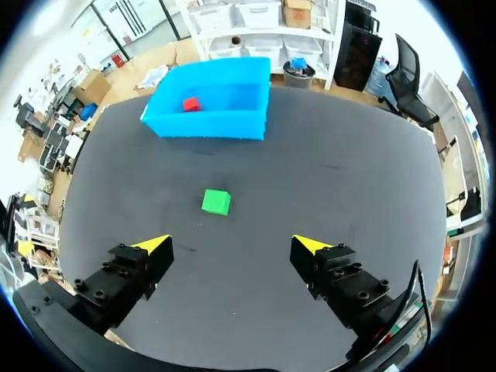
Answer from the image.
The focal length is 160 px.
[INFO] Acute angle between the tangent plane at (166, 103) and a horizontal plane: 85°
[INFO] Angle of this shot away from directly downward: 18°
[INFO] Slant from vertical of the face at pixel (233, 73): 4°
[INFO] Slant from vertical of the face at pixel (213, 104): 88°
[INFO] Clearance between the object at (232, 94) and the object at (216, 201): 9.5 centimeters
